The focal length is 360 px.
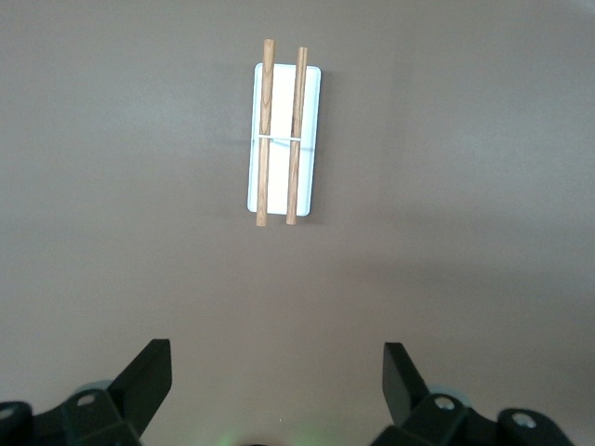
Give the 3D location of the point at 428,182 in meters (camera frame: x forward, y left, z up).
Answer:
(0.599, -0.213, 0.074)

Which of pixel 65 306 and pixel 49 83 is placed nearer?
pixel 49 83

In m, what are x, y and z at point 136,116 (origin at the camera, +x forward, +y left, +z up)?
(0.599, 0.275, 0.185)

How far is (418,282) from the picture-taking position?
62.8cm

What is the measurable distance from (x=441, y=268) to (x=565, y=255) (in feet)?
0.690

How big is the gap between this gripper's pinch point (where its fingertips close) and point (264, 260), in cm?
47.2

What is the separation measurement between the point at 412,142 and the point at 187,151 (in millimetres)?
374

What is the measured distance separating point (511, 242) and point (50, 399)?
90.6 cm

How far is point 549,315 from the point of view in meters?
0.627

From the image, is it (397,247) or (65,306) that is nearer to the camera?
(397,247)

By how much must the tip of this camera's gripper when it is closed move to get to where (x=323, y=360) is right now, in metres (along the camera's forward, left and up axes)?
(0.496, -0.052, -0.182)

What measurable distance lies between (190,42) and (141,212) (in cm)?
29.4

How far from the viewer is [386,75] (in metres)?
0.573

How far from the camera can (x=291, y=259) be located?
63.1 cm

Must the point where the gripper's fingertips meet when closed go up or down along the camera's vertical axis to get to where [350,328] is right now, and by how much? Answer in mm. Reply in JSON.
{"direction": "down", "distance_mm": 120}

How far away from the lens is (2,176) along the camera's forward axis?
0.624 meters

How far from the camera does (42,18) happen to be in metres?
0.578

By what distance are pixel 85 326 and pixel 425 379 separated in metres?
0.639

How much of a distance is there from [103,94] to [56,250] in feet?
0.954

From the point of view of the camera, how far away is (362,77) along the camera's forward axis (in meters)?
0.575

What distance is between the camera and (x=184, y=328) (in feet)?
2.168

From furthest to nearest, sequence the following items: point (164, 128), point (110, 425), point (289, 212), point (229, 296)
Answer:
point (229, 296) > point (164, 128) > point (289, 212) > point (110, 425)

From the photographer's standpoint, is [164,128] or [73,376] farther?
[73,376]

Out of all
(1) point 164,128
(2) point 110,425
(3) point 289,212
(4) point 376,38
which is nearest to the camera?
(2) point 110,425

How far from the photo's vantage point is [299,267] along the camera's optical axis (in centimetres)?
63.3

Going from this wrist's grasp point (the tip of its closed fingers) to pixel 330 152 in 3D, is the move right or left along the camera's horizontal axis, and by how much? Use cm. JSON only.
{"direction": "right", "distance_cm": 6.0}

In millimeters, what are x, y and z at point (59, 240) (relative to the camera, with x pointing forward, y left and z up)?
(641, 431, -24)
